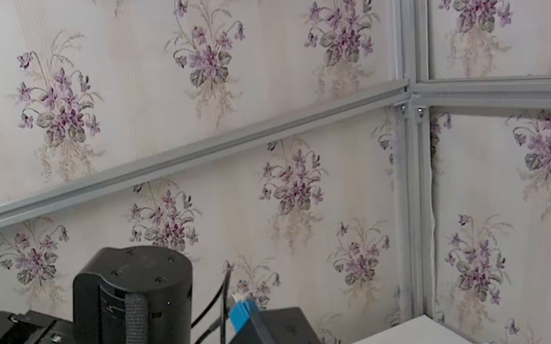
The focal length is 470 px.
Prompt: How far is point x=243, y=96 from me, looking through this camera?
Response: It's roughly 76.7 centimeters from the lens.

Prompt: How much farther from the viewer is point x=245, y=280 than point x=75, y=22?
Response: 18.1 centimeters, approximately.

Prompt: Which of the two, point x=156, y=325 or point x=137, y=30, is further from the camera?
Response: Looks like point x=137, y=30.

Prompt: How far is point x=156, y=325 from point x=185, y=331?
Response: Close to 2.3 centimeters.

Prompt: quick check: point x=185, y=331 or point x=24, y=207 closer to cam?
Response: Closer: point x=185, y=331

